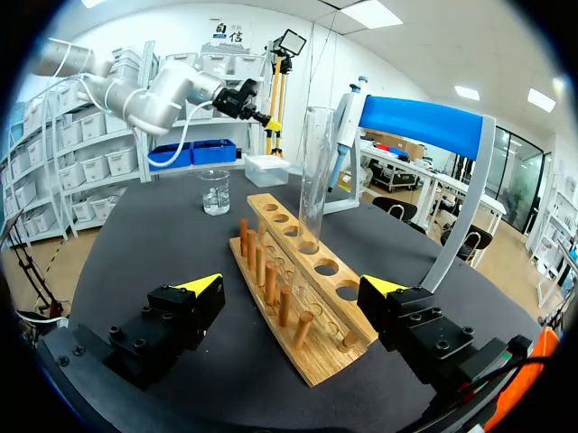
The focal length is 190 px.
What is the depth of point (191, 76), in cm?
31.4
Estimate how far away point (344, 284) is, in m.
0.143
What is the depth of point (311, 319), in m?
0.122
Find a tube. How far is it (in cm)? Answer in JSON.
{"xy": [320, 144], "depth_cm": 13.4}
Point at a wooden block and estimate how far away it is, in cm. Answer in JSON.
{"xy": [264, 211], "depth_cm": 23.5}
